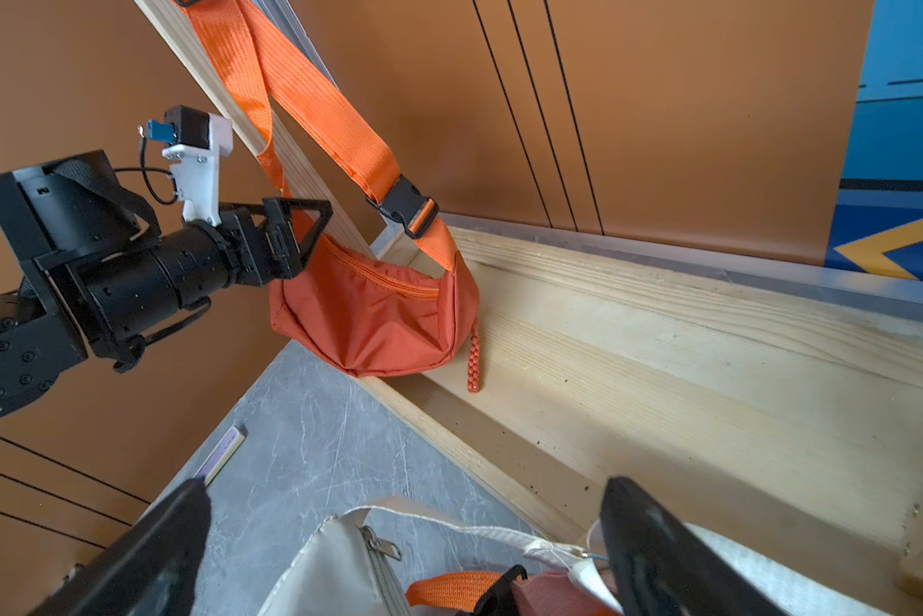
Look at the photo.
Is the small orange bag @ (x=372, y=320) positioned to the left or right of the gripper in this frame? left
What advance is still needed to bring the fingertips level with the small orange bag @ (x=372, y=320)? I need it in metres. 0.323 m
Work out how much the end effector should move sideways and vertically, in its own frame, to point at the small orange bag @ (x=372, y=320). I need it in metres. left 0.042 m, then down 0.162 m
